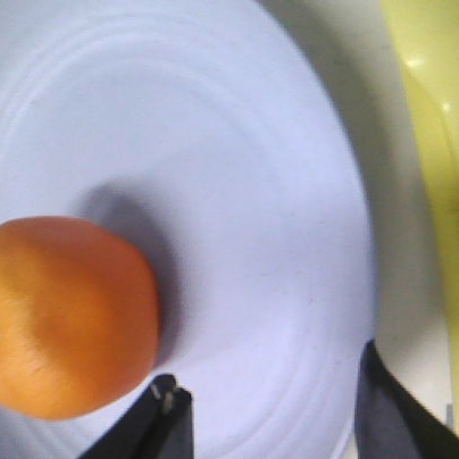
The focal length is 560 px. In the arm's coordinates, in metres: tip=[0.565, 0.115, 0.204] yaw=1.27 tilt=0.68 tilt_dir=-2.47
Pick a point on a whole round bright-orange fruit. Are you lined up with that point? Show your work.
Whole round bright-orange fruit: at (56, 309)
Going straight down, the gripper lands at: (403, 357)
Offset right in the picture ≈ -0.085 m
Offset up in the picture ≈ 0.019 m
Picture right, in the arm's axes = (cos(yaw), sin(yaw)) = (cos(1.27), sin(1.27)) = (0.296, 0.955)
Picture up, in the arm's axes = (-sin(yaw), cos(yaw)) = (-0.955, 0.296)
Move = offset right × picture right + offset up × picture up = -0.085 × (0.296, 0.955) + 0.019 × (-0.955, 0.296) = (-0.043, -0.076) m
Target = tip + move = (0.565, 0.115) + (-0.043, -0.076) = (0.522, 0.039) m
Length of the move = √((-0.043)² + (-0.076)²) = 0.087 m
Lined up (within 0.02 m)? 0.087 ≥ 0.02, so no
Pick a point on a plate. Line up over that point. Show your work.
Plate: at (175, 124)
Going straight down, the gripper lands at: (403, 357)
Offset right in the picture ≈ -0.085 m
Offset up in the picture ≈ 0.086 m
Picture right, in the arm's axes = (cos(yaw), sin(yaw)) = (cos(1.27), sin(1.27)) = (0.296, 0.955)
Picture up, in the arm's axes = (-sin(yaw), cos(yaw)) = (-0.955, 0.296)
Move = offset right × picture right + offset up × picture up = -0.085 × (0.296, 0.955) + 0.086 × (-0.955, 0.296) = (-0.107, -0.056) m
Target = tip + move = (0.565, 0.115) + (-0.107, -0.056) = (0.458, 0.059) m
Length of the move = √((-0.107)² + (-0.056)²) = 0.121 m
Already lined up (within 0.02 m)? 0.121 ≥ 0.02, so no
